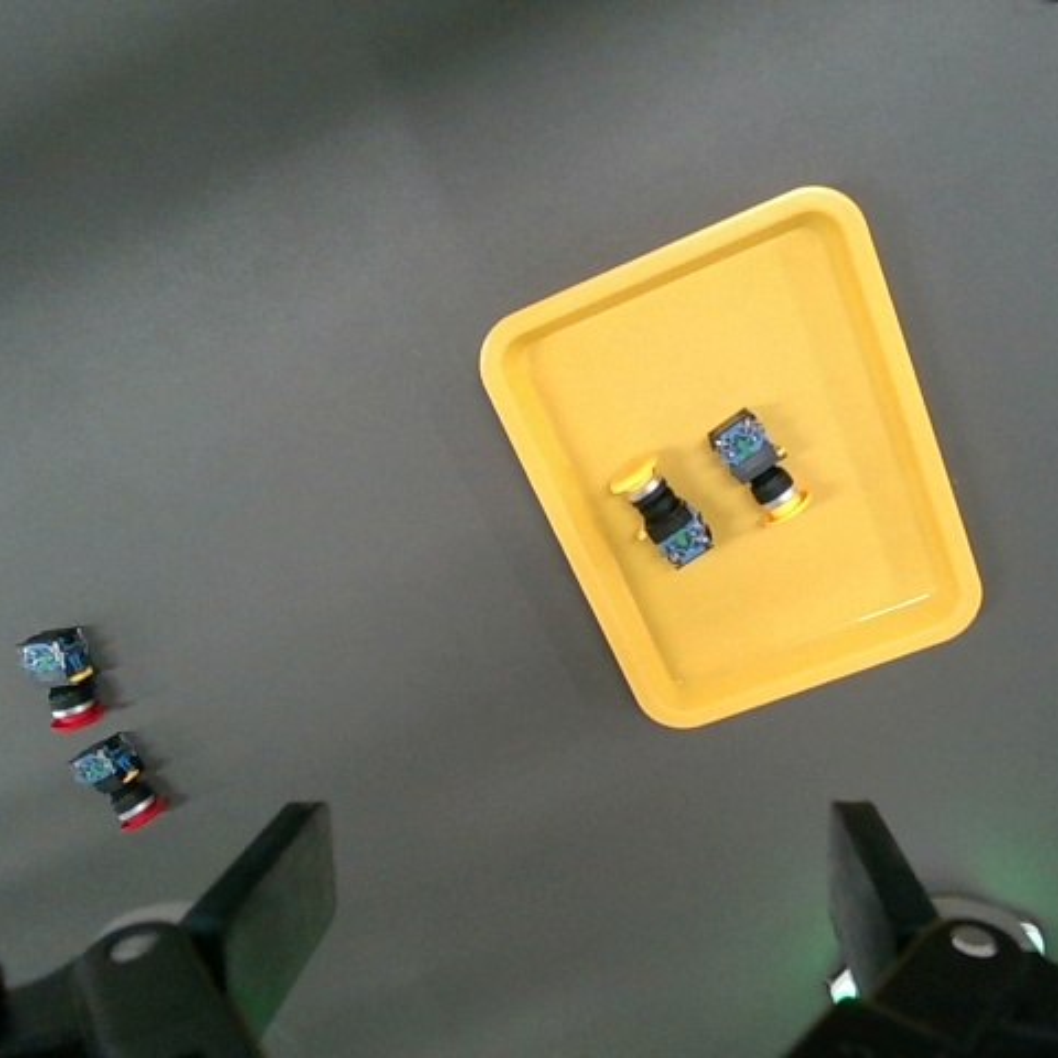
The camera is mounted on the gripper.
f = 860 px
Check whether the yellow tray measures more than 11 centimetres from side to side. yes
